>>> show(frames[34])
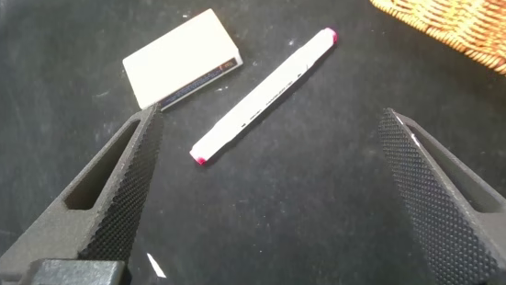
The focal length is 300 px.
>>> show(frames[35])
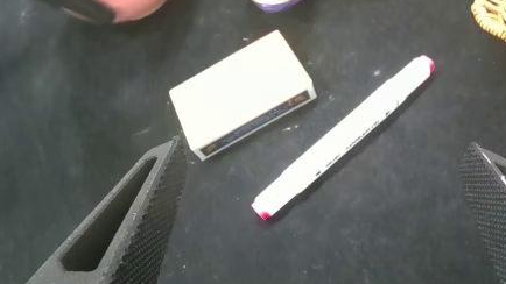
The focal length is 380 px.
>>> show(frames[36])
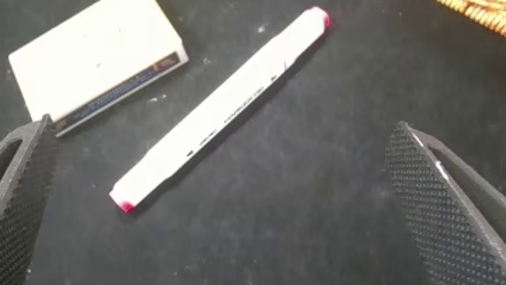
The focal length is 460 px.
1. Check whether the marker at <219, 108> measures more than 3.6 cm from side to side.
no
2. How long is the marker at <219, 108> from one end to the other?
15.0 cm
